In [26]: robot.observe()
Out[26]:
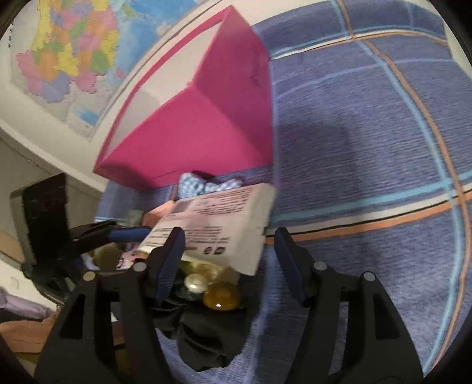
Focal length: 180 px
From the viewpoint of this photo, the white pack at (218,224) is 0.126 meters away.
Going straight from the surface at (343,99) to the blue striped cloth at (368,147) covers 0.062 meters.
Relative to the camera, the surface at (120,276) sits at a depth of 0.063 meters.
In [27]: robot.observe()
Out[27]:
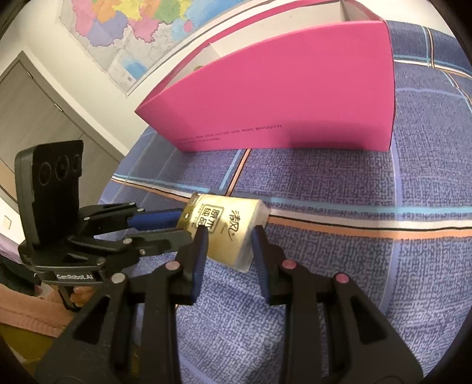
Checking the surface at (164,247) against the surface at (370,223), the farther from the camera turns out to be the surface at (164,247).
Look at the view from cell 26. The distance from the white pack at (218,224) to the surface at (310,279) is 0.076 meters.
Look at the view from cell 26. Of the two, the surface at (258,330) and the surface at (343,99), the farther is the surface at (343,99).
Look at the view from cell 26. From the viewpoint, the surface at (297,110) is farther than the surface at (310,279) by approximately 0.104 meters.
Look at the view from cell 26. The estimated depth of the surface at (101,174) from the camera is 0.259 meters.
